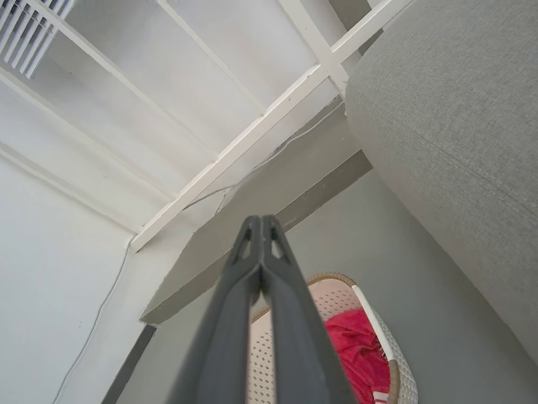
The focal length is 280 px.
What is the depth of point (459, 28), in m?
0.24
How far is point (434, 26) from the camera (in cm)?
27.5
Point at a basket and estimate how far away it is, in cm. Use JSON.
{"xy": [337, 293], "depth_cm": 44.4}
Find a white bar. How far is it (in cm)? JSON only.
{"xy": [314, 76], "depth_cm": 68.3}
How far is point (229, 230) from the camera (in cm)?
88.8
